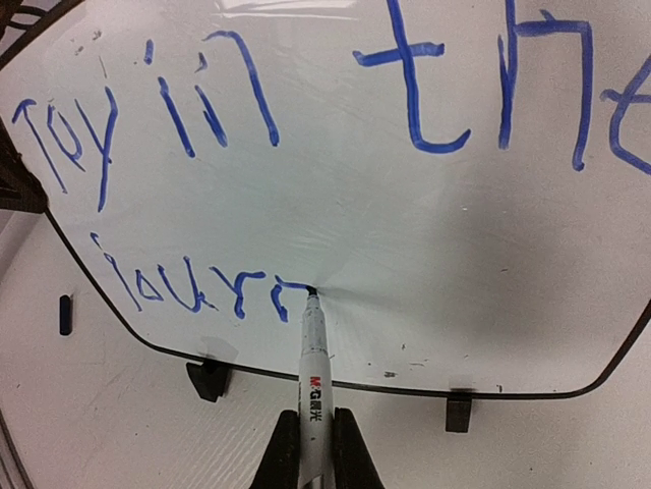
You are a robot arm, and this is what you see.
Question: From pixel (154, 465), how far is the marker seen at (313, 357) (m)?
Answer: ~0.203 meters

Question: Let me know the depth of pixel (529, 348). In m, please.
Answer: ~0.136 meters

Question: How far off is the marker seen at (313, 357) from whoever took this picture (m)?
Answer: ~0.109 meters

